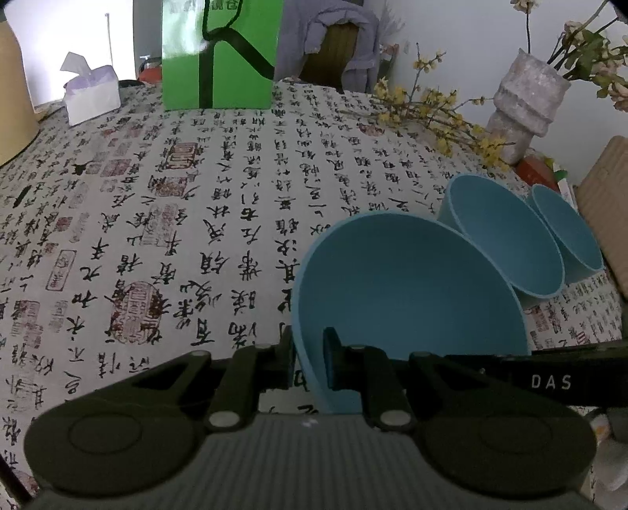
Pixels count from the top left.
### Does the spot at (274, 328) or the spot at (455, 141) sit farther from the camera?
The spot at (455, 141).

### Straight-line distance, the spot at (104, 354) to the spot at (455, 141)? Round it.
25 inches.

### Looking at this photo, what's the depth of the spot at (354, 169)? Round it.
14 inches.

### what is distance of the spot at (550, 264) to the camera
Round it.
9 inches.

